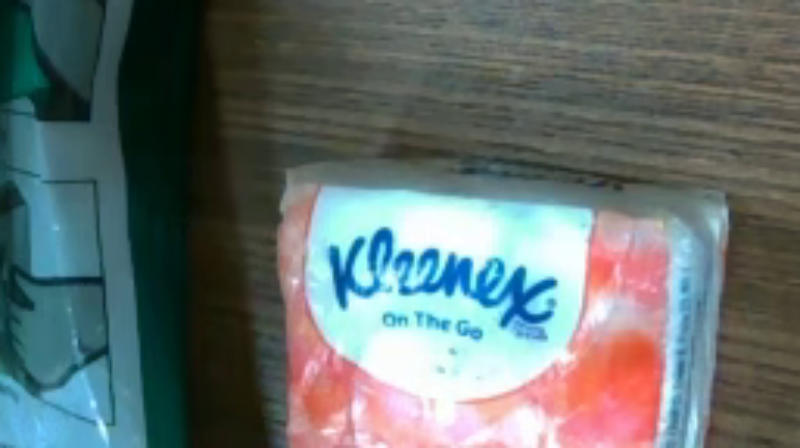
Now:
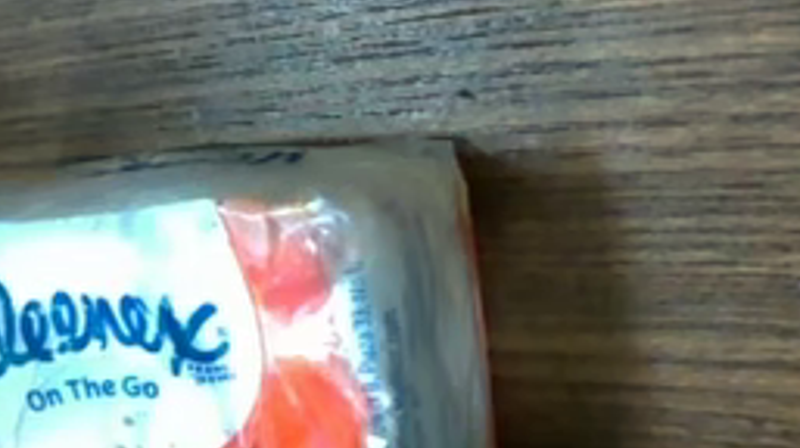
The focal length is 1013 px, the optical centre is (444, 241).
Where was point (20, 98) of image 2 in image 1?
[356, 75]
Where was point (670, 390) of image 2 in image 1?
out of view
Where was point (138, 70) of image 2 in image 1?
[470, 78]
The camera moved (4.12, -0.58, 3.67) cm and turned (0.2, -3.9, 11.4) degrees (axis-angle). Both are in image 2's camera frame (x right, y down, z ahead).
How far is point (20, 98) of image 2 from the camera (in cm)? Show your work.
In image 1: (356, 75)
Lens distortion: small
With the camera's turn undone = (356, 75) rotated by (-0.2, 3.9, -11.4) degrees = (394, 93)
Shift in x = 394 - 20 = 374 px
Pixels from centre = 394 - 444 = -50 px
Depth = (focal length · move right - pixels from centre · move ahead) / shift = (1013 · 4.12 - (-50) · 3.67) / 374 = (4173.56 - (-183.5)) / 374 = 4357.06 / 374 = 11.6 cm
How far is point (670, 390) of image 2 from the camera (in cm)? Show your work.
In image 1: out of view, so can't triangulate
Depth by eye ≈ 9.0 cm
